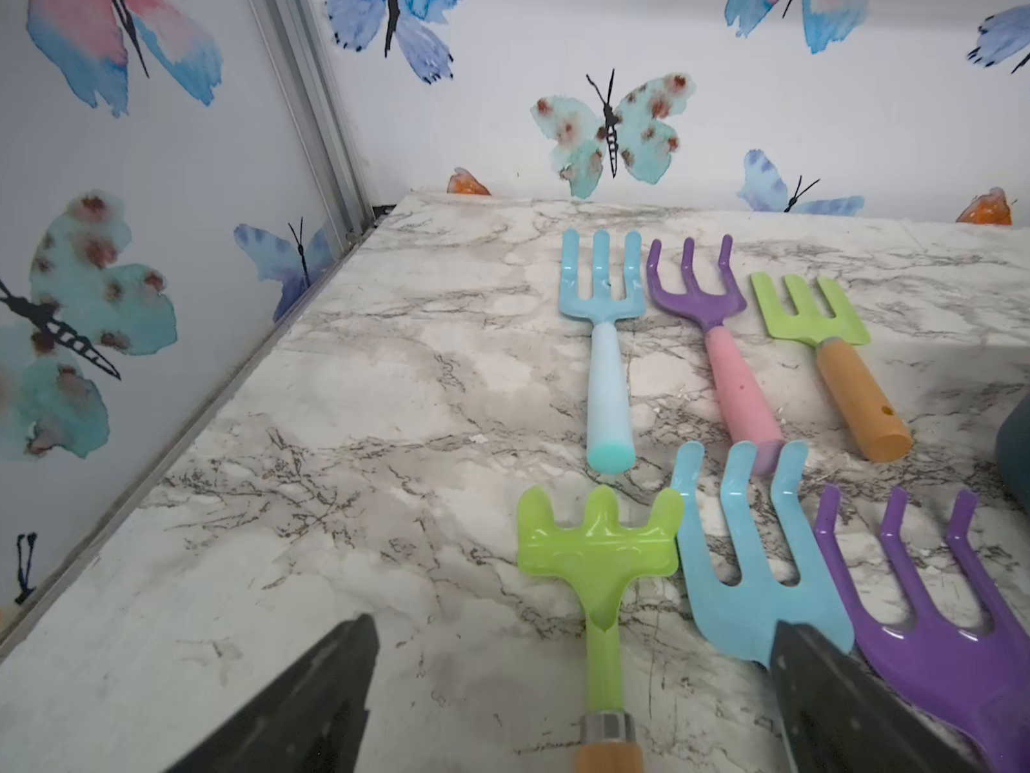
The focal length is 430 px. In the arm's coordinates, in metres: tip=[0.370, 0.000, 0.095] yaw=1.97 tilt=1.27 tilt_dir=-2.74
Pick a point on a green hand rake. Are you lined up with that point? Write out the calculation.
Green hand rake: pixel (598, 548)
Going straight down, the gripper lands at: (569, 731)
Gap right in the image ~ 0.013 m
Gap up in the image ~ 0.060 m
Image right, in the arm's axes = (cos(yaw), sin(yaw)) = (cos(1.97), sin(1.97)) = (-0.389, 0.921)
Image up, in the arm's axes = (-sin(yaw), cos(yaw)) = (-0.921, -0.389)
Move = gap right * image right + gap up * image up = 0.013 * (-0.389, 0.921) + 0.060 * (-0.921, -0.389) = (-0.060, -0.011) m
Target = tip + move = (0.370, 0.000) + (-0.060, -0.011) = (0.310, -0.011) m
Distance to move = sqrt((-0.060)**2 + (-0.011)**2) = 0.061 m
Lined up (within 0.02 m)? 0.061 >= 0.02, so no
